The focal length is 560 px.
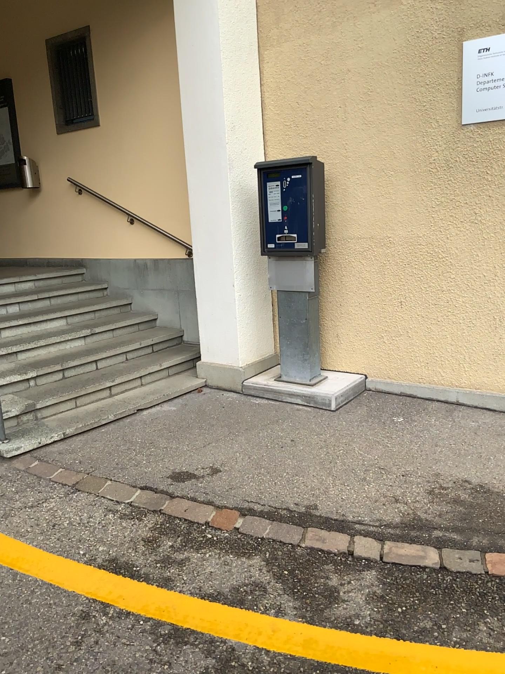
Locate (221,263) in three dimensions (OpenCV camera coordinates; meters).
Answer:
(-0.24, -0.52, 4.35)

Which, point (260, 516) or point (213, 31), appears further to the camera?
point (213, 31)

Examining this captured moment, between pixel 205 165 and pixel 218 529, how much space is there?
2.72m

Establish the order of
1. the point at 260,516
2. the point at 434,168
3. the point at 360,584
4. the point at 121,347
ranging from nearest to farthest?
the point at 360,584
the point at 260,516
the point at 434,168
the point at 121,347

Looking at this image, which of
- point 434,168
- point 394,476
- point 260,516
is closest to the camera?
point 260,516

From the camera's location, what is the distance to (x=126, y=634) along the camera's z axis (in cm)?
204

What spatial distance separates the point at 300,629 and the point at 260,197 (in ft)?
9.95

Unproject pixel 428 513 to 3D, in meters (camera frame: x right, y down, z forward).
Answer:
(0.85, 0.88, 2.69)

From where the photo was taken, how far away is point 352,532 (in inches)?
102

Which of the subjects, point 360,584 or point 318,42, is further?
point 318,42

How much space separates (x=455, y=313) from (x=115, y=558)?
2.76 metres

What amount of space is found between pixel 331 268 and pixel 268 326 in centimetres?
76

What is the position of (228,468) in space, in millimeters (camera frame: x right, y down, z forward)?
(-130, 801, 3219)

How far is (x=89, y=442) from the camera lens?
360 cm

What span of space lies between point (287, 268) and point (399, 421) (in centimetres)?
135

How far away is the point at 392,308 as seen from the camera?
422 centimetres

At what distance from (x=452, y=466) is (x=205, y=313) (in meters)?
2.23

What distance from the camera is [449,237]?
3861 millimetres

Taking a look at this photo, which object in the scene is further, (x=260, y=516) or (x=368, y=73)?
(x=368, y=73)

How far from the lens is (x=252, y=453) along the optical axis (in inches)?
134

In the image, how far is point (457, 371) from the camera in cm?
403

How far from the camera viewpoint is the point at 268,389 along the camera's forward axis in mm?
4410

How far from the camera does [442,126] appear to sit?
12.3 ft
